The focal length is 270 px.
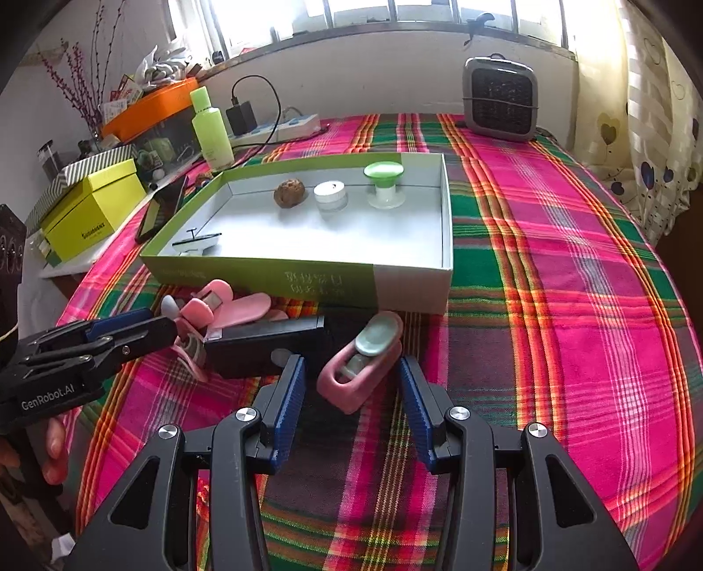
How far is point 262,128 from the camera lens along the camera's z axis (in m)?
0.442

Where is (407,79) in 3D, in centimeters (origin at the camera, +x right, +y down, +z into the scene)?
(12.7, -47.4, 44.5)

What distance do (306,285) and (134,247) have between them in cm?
30.7

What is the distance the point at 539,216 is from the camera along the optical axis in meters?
0.188

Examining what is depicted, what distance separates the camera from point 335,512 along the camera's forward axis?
0.089 meters

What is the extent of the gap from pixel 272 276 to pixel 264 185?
170 mm

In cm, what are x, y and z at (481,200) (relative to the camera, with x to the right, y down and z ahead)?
(11.7, -8.4, 21.0)

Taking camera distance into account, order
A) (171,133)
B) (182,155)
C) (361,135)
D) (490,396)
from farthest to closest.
1. (182,155)
2. (171,133)
3. (361,135)
4. (490,396)

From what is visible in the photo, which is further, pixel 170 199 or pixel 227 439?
pixel 170 199

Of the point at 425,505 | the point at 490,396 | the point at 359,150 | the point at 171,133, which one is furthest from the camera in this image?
the point at 171,133

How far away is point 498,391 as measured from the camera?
11.1cm

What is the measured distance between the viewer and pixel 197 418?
12.5 cm

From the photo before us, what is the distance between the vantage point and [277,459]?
67 millimetres

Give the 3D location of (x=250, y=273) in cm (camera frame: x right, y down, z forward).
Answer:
(-6.0, -1.3, 15.5)

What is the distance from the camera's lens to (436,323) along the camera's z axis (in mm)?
142

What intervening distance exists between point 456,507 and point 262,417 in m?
0.063

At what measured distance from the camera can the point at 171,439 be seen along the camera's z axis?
6.0 centimetres

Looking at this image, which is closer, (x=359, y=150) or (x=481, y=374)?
(x=481, y=374)

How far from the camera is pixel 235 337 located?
12.2cm

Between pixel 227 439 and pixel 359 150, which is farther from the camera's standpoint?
pixel 359 150

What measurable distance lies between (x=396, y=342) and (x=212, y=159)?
1.396ft

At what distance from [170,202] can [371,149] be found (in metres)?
0.297

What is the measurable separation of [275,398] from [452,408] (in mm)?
61
